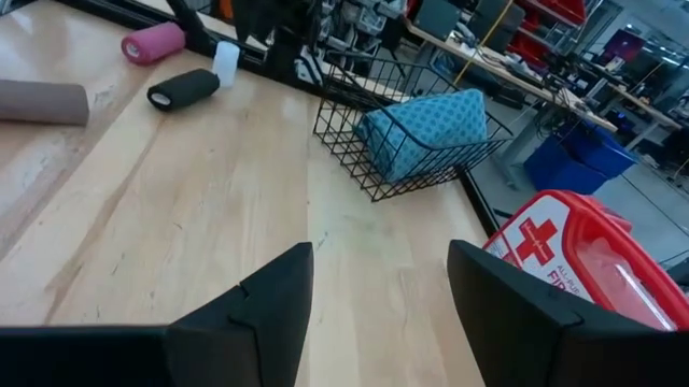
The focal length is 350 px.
Q: If you stood in front of the camera looking at it, would the pink roll seen at column 152, row 43 be on your right?
A: Yes
Q: From the viewpoint of someone looking back toward the camera, is the black roll seen at column 185, row 89 right of the brown roll seen at column 34, row 101?
A: No
Q: Should someone behind the camera, looking the same way, grab the brown roll seen at column 34, row 101 with their left or right hand if they want to reach across their body?
A: Right
Q: If the hand sits mid-frame, which side of it, right or left, has less room to spare because of the white bottle seen at column 226, row 58?
A: Left
Q: For which would a laser rangefinder at the camera measure a longer light flight time: the brown roll seen at column 34, row 101 or the pink roll seen at column 152, row 43?
A: The pink roll
